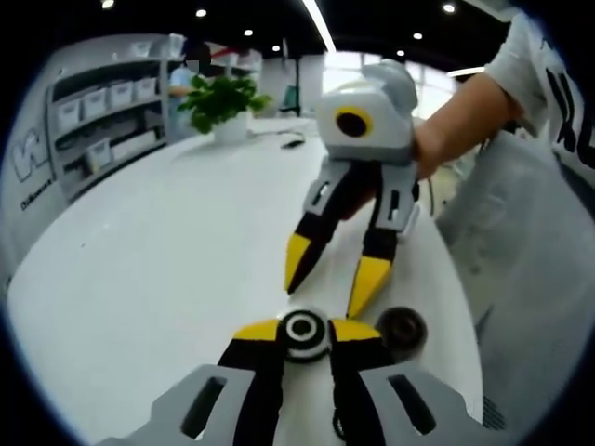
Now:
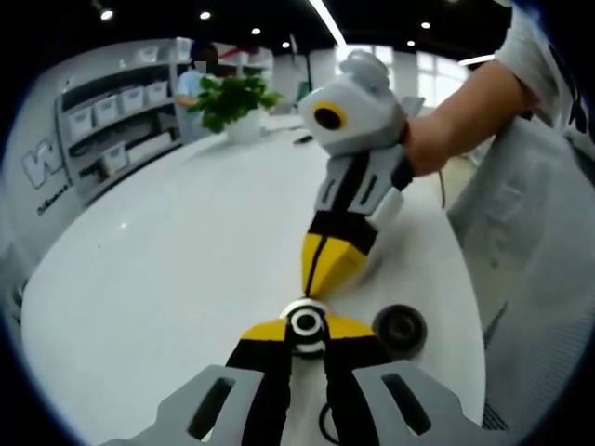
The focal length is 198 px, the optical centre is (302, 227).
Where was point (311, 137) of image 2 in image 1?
[301, 143]
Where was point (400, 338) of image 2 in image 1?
[402, 339]
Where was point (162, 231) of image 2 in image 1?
[148, 232]
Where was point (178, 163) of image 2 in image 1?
[164, 163]
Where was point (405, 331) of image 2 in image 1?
[407, 332]
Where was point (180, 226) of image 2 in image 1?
[168, 227]
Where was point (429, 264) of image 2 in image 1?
[423, 269]
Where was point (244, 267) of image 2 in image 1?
[239, 271]
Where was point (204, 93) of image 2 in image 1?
[194, 92]
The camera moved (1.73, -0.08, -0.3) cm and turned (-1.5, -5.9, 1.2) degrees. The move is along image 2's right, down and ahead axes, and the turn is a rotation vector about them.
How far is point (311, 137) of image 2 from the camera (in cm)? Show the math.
Match in image 1: (301, 143)
Lens distortion: too large to triangulate
Depth by eye ≈ 60.8 cm
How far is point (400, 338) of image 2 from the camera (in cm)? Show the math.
Match in image 1: (402, 339)
Lens distortion: too large to triangulate
Depth by eye ≈ 10.2 cm
